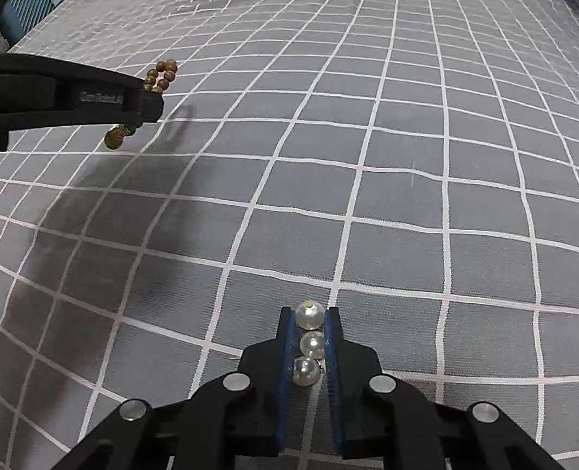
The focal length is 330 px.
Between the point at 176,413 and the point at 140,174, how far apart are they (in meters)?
0.17

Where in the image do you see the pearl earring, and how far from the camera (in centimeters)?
(308, 344), 11.7 centimeters

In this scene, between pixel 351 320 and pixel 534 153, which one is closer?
pixel 351 320

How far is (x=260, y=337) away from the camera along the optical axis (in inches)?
5.25

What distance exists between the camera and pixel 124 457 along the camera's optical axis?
0.05 metres

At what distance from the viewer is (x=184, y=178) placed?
191 mm

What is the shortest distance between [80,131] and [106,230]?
14.2 centimetres

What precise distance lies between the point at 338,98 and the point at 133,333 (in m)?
0.20

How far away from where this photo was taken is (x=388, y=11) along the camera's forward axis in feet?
1.18

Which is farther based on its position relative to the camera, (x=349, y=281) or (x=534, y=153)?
(x=534, y=153)

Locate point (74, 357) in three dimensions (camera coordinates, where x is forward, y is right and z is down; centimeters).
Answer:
(13.5, -11.0, 6.1)

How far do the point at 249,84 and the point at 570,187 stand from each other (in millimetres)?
248

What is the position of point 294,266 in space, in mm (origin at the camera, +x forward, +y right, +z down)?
(150, 2, 14)

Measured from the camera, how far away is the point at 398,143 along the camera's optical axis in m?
0.19

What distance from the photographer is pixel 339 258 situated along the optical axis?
0.495 feet

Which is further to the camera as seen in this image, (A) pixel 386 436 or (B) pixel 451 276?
(B) pixel 451 276

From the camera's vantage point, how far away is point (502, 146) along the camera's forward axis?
18.2 centimetres

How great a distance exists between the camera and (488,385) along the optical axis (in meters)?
0.11
